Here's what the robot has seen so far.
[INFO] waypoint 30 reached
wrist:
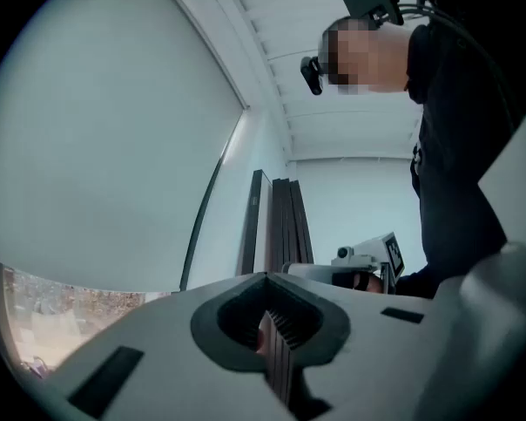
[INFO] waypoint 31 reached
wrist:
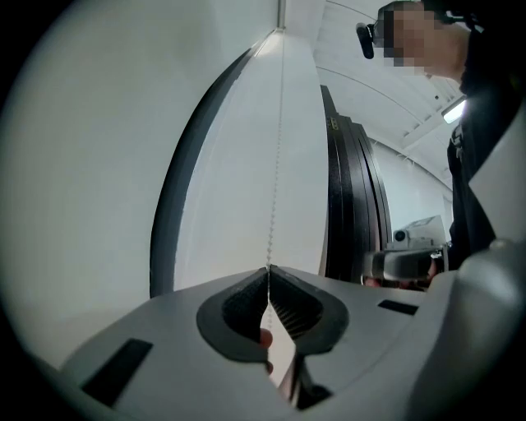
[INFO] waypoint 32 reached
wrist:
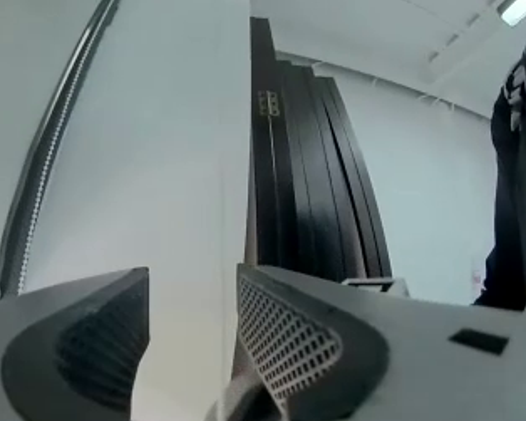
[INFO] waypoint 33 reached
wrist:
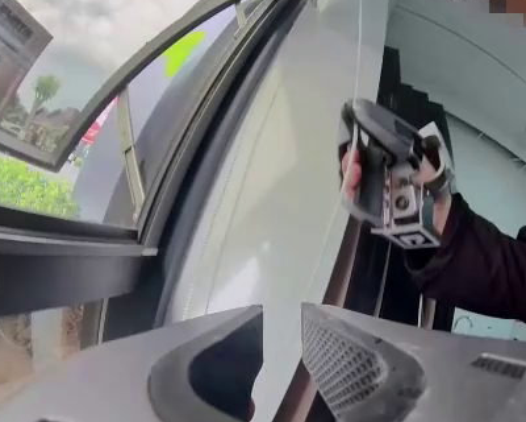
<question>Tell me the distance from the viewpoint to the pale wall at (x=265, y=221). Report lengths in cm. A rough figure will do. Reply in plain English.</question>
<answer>About 32 centimeters from the camera.</answer>
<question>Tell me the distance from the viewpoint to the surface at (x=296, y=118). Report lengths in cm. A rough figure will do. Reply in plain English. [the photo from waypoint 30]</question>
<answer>Its depth is about 139 centimeters.</answer>
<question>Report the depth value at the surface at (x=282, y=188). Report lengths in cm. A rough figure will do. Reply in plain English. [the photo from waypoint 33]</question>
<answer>The depth is 33 centimeters.</answer>
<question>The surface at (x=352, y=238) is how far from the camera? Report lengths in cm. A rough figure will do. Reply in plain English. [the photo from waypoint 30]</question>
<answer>Roughly 133 centimeters from the viewpoint.</answer>
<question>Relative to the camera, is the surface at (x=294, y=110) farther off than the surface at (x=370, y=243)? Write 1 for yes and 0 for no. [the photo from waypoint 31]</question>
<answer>0</answer>
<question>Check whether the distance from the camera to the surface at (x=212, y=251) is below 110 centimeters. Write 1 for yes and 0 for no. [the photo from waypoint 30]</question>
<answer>1</answer>
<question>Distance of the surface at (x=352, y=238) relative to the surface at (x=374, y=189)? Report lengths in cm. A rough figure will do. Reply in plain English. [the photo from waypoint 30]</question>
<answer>roughly 75 centimeters</answer>
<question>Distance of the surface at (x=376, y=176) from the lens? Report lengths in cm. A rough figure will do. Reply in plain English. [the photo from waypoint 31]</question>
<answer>Looks like 39 centimeters.</answer>
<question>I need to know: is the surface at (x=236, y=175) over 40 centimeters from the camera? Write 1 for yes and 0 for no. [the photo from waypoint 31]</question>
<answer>0</answer>
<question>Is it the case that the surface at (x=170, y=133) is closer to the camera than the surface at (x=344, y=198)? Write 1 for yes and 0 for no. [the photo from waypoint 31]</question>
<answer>1</answer>
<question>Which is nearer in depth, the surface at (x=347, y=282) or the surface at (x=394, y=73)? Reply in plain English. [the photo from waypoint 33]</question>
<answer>the surface at (x=347, y=282)</answer>
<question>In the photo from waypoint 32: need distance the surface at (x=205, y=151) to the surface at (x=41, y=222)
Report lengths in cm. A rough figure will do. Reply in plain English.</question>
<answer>Just about 22 centimeters.</answer>
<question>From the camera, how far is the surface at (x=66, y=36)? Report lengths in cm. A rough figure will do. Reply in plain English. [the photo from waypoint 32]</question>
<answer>Approximately 20 centimeters.</answer>
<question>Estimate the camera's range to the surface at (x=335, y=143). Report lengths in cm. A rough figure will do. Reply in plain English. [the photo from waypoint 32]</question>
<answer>Roughly 60 centimeters from the viewpoint.</answer>
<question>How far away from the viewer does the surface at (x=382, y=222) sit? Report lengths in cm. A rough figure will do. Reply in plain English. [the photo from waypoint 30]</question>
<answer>It's 127 centimeters away.</answer>
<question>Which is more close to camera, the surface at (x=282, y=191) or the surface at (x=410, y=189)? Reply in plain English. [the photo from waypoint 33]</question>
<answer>The surface at (x=410, y=189) is in front.</answer>
